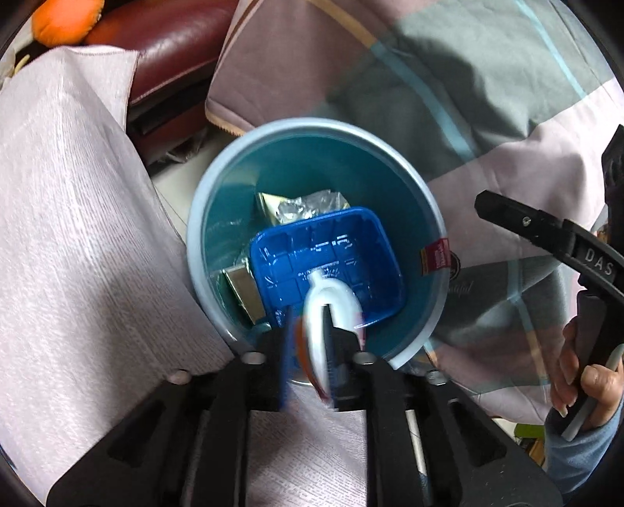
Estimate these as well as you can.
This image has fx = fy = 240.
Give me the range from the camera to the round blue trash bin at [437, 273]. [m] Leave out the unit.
0.209
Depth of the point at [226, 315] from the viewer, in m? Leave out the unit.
0.148
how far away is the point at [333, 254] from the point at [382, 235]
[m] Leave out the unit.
0.069
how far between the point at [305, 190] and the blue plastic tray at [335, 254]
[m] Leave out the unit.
0.088
